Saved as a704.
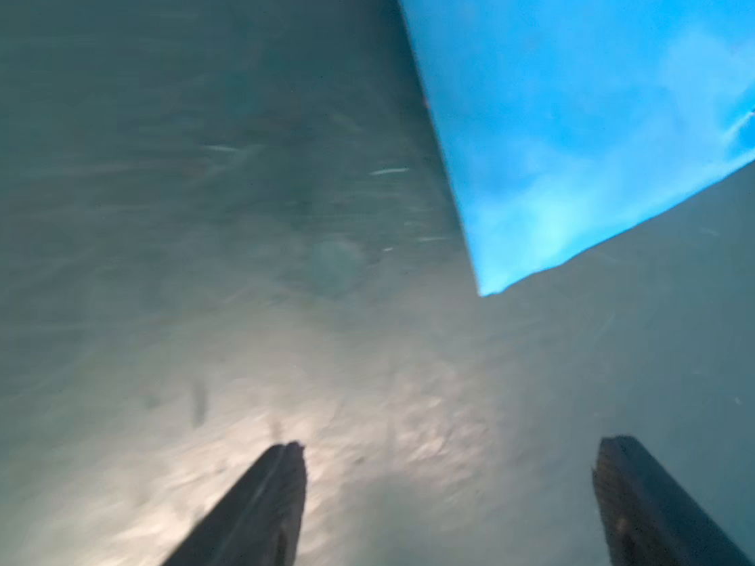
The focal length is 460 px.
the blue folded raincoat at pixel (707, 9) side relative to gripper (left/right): Right.
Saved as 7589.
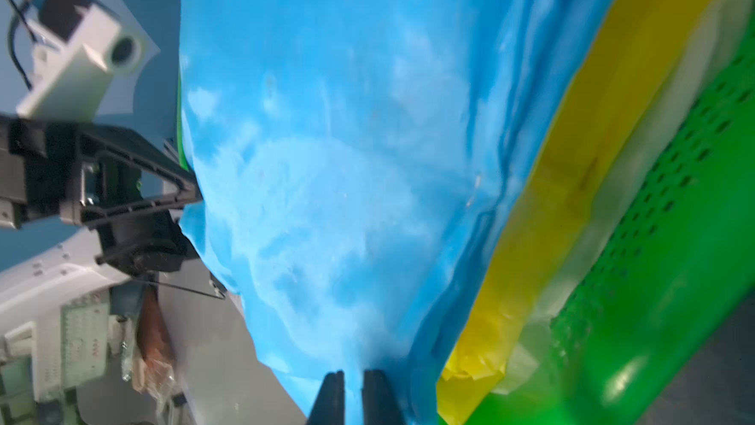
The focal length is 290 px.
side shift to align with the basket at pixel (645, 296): 9 centimetres to the right.
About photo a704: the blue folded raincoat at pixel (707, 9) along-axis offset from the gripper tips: 8 centimetres.
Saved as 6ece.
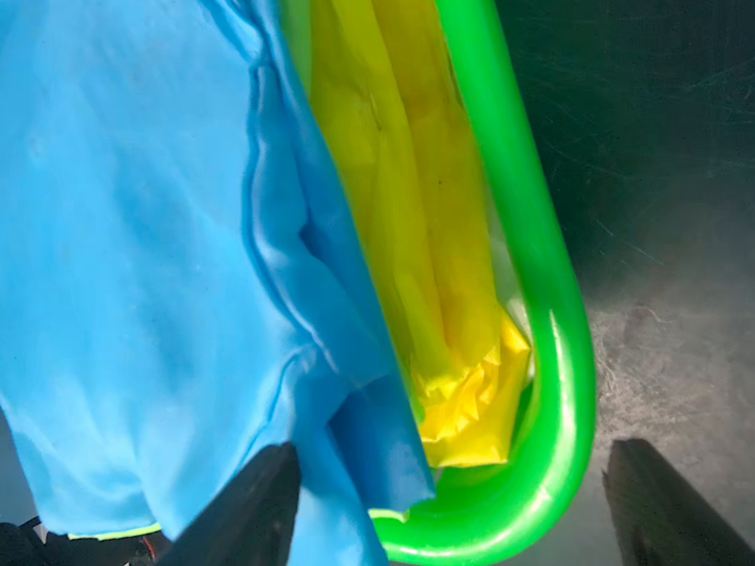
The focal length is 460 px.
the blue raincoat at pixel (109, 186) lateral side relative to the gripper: Left.
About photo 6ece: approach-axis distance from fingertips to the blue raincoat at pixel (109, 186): 6 centimetres.
